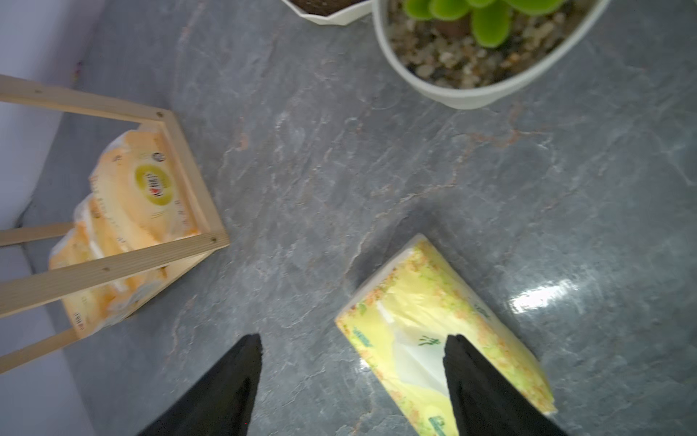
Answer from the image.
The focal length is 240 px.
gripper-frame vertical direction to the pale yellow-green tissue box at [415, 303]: down
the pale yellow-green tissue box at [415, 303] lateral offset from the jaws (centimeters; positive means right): 4
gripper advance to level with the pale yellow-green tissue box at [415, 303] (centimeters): 6
